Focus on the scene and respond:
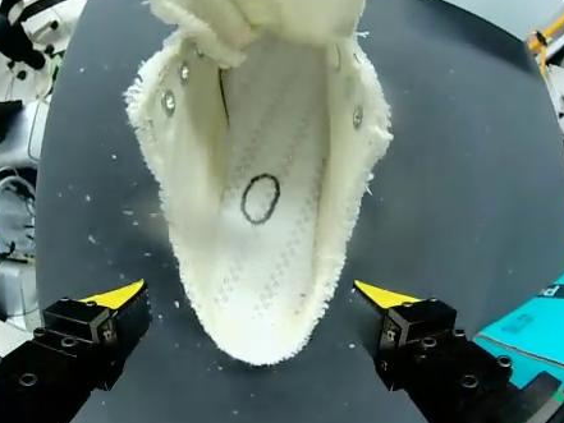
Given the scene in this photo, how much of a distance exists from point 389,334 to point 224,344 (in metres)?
0.085

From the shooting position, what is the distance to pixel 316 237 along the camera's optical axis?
0.169m

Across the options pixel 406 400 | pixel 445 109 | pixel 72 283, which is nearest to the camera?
pixel 72 283

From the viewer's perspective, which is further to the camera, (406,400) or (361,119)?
(406,400)

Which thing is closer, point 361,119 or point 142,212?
point 361,119

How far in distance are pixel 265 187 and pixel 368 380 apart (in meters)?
0.169

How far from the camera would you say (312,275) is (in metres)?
0.167

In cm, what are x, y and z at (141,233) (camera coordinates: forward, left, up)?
(16.6, 9.5, -1.6)

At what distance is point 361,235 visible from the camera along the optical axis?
0.183 m

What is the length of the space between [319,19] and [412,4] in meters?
0.233

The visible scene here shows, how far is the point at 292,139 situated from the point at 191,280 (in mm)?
110

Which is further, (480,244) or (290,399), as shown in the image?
(480,244)

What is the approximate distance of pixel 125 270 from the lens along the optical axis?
163mm

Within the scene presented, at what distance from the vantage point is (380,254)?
0.184 meters

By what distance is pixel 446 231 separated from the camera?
192 mm

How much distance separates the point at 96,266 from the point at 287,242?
0.452 feet

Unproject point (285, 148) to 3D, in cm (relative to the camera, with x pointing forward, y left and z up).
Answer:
(17.4, -0.3, 4.1)

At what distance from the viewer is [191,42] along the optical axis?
9.1cm

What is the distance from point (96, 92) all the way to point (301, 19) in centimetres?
17.6

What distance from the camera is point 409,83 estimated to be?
0.201m

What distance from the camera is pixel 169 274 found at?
16.6 centimetres

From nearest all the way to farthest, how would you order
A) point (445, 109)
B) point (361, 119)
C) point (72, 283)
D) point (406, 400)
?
point (361, 119) < point (72, 283) < point (406, 400) < point (445, 109)

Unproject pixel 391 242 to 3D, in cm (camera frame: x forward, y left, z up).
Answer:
(18.6, -8.0, -2.3)
